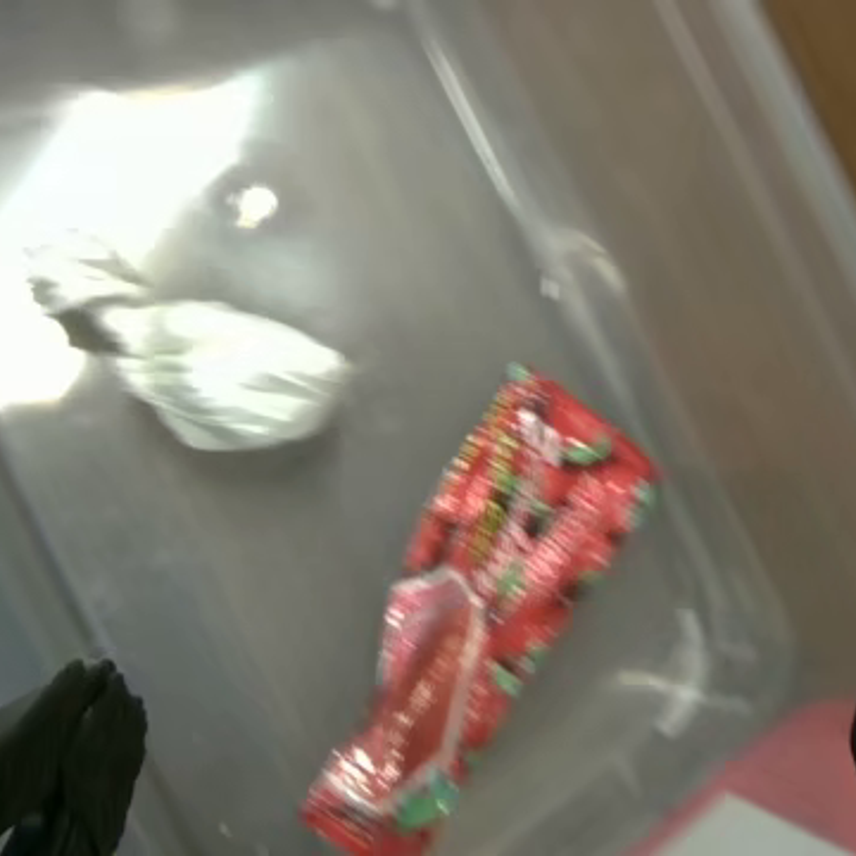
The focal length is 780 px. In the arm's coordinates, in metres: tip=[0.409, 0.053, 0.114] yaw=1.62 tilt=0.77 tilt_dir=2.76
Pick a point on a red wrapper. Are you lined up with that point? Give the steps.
Red wrapper: at (548, 486)
Spot straight below the gripper: (322, 649)
Error right in the image ≈ 0.060 m
Error up in the image ≈ 0.047 m
Image right, in the arm's axes = (cos(yaw), sin(yaw)) = (cos(1.62), sin(1.62)) = (-0.049, 0.999)
Image up, in the arm's axes = (-sin(yaw), cos(yaw)) = (-0.999, -0.049)
Move = error right × image right + error up × image up = 0.060 × (-0.049, 0.999) + 0.047 × (-0.999, -0.049) = (-0.050, 0.058) m
New position = tip + move = (0.409, 0.053) + (-0.050, 0.058) = (0.359, 0.111) m
Length of the move = √((-0.050)² + 0.058²) = 0.077 m
Lined up (within 0.02 m)? 0.077 ≥ 0.02, so no
